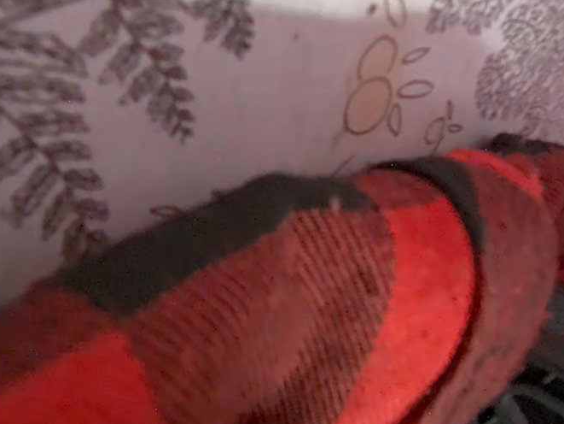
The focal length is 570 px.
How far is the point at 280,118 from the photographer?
79 millimetres

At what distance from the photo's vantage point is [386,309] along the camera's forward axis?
79mm

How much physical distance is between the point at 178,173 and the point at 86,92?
1.8 cm

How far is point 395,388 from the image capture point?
0.280 ft

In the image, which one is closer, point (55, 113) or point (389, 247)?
point (55, 113)

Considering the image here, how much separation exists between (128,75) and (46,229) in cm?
1.9

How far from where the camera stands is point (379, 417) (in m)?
0.086

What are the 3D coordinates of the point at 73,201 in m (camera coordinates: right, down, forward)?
(-0.024, -0.001, 0.063)

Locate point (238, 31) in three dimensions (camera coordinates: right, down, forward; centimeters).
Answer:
(-0.5, -2.0, 6.5)

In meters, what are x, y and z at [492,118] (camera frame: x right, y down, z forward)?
(0.045, -0.019, 0.125)

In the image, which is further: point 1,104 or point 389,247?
point 389,247

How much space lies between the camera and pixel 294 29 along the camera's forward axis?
71mm

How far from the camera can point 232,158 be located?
77mm

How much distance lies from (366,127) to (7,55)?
0.059 meters

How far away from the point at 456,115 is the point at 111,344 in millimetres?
81

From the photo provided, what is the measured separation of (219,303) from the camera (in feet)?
0.214

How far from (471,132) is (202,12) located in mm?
78

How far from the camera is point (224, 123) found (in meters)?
0.072

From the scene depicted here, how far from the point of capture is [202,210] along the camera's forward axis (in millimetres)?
74

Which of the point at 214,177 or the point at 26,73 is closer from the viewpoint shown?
the point at 26,73
